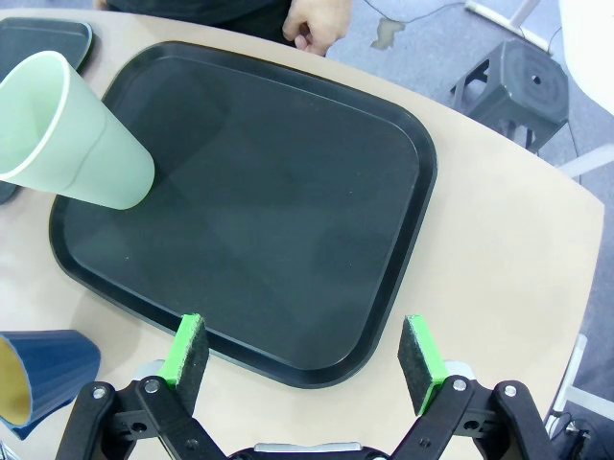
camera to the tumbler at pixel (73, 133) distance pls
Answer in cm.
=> 16.7 centimeters
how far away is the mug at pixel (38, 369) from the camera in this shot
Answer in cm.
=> 19.4 centimeters
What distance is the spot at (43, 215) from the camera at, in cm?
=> 30.9 centimeters
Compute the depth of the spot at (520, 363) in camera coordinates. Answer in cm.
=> 29.1 centimeters
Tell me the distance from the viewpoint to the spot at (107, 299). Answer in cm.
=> 28.3 centimeters
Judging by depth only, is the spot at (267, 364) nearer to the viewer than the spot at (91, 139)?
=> No
